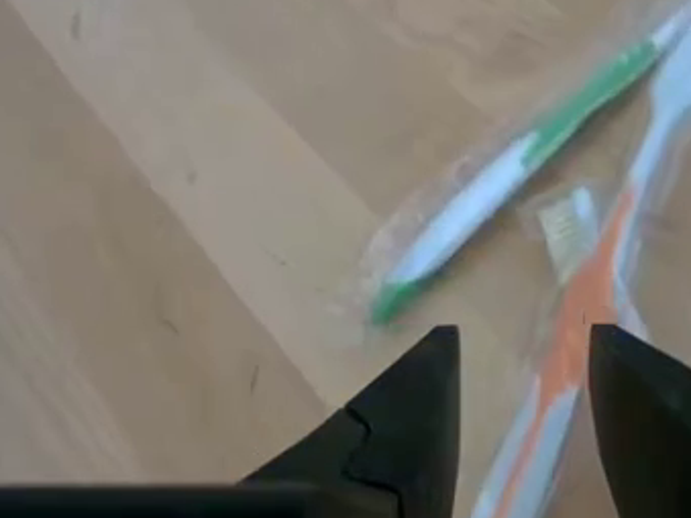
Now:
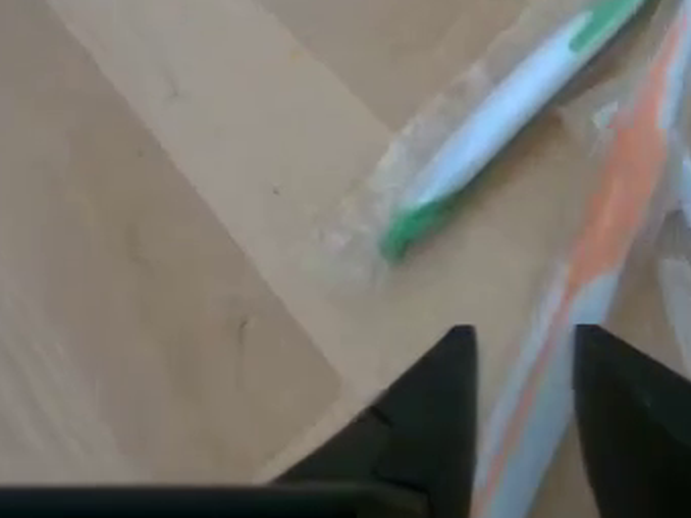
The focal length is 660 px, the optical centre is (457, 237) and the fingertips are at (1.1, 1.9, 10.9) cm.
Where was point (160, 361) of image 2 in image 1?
[181, 403]
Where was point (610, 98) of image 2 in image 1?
[552, 202]
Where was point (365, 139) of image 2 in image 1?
[356, 226]
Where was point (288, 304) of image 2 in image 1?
[294, 360]
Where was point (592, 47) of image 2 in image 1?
[540, 160]
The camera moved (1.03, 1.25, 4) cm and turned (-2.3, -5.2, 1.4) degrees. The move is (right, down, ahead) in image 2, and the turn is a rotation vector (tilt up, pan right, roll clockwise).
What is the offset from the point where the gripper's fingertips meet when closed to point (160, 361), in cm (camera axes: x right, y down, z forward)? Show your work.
In image 1: (181, 403)
Lens distortion: small
Without the rotation = (181, 403) rotated by (2.3, 5.2, -1.4) degrees = (255, 376)
Disparity in x = 255 - 160 = 95 px
Pixels from centre = 255 - 457 = -202 px
Depth = (focal length · move right - pixels from centre · move ahead) / disparity = (660 · 1.03 - (-202) · 4) / 95 = (679.8 - (-808)) / 95 = 1487.8 / 95 = 15.7 cm
Right of the camera = (x - centre x) · depth / focal length = (160 - 457) · 15.7 / 660 = -7.1 cm
Down from the camera = (y - centre y) · depth / focal length = (361 - 237) · 15.7 / 660 = 2.9 cm
From the fingertips = (right, down, depth) - fingertips = (-7.1, 2.9, 15.7) - (1.1, 1.9, 10.9) = (-8.2, 1.0, 4.8) cm
Between the fingers? no
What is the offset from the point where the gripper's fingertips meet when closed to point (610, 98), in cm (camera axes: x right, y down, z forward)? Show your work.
In image 1: (552, 202)
Lens distortion: small
Without the rotation = (552, 202) rotated by (2.3, 5.2, -1.4) degrees = (613, 171)
Disparity in y = 171 - 98 = 73 px
Pixels from centre = 171 - 237 = -66 px
Depth = (focal length · move down - pixels from centre · move ahead) / disparity = (660 · 1.25 - (-66) · 4) / 73 = (825 - (-264)) / 73 = 1089 / 73 = 14.9 cm
Right of the camera = (x - centre x) · depth / focal length = (610 - 457) · 14.9 / 660 = 3.5 cm
Down from the camera = (y - centre y) · depth / focal length = (98 - 237) · 14.9 / 660 = -3.1 cm
From the fingertips = (right, down, depth) - fingertips = (3.5, -3.1, 14.9) - (1.1, 1.9, 10.9) = (2.4, -5.0, 4.0) cm
Between the fingers? no
